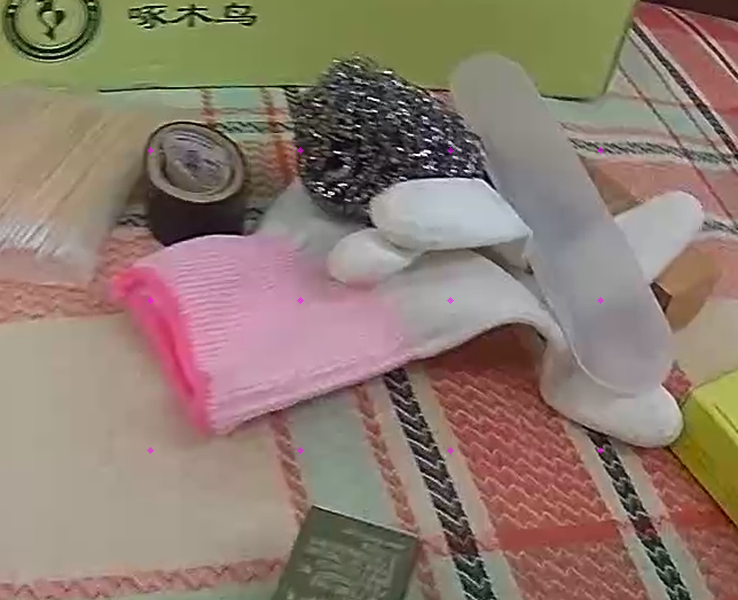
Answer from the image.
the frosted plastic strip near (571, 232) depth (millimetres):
241
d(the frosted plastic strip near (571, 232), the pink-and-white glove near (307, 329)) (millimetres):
85
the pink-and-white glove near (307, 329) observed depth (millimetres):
207
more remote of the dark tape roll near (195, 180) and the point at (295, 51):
point at (295, 51)
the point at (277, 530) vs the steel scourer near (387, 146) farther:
steel scourer near (387, 146)
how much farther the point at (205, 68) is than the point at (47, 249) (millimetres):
83
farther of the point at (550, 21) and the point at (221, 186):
point at (550, 21)
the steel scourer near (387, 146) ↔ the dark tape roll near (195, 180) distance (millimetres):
57
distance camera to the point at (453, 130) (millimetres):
247
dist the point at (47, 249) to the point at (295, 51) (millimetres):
134
